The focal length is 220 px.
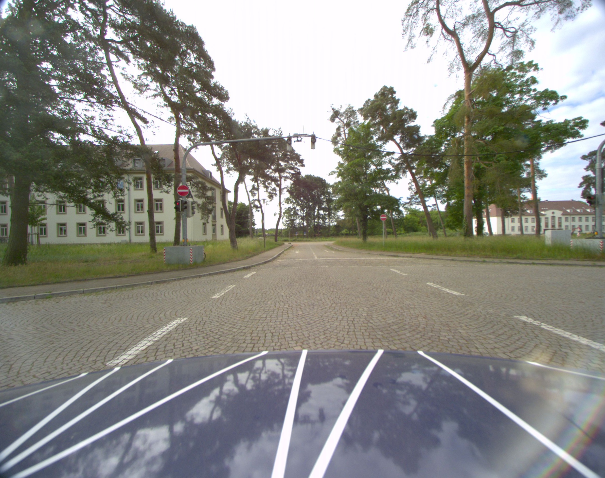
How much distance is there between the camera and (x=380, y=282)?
7.80m

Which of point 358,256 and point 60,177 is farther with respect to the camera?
point 358,256

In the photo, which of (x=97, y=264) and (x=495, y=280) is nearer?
(x=495, y=280)

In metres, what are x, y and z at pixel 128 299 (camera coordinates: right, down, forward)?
(-4.97, 1.73, 6.51)

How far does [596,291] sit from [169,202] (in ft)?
135

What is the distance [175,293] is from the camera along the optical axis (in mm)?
7026

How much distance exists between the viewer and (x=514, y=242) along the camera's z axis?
1375 centimetres

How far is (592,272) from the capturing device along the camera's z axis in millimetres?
9212

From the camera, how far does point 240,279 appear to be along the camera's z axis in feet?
29.8

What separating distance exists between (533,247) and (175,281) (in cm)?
1916

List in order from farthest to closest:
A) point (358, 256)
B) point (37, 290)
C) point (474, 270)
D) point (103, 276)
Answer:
point (358, 256)
point (474, 270)
point (103, 276)
point (37, 290)

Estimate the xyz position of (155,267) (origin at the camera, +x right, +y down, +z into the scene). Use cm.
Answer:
(-680, 132, 1048)

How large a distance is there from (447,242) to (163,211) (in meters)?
37.2

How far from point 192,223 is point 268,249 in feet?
58.0

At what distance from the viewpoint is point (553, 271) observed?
979cm

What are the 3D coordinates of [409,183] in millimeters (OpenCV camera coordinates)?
(28906, -15024, 59920)

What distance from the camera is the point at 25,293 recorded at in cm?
713

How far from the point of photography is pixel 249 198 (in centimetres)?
3159

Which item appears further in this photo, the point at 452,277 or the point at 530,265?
the point at 530,265

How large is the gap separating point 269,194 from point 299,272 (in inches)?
1450

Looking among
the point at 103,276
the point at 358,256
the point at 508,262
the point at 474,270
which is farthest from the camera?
the point at 358,256

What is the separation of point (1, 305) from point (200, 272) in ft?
18.7

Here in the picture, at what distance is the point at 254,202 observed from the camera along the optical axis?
105 ft
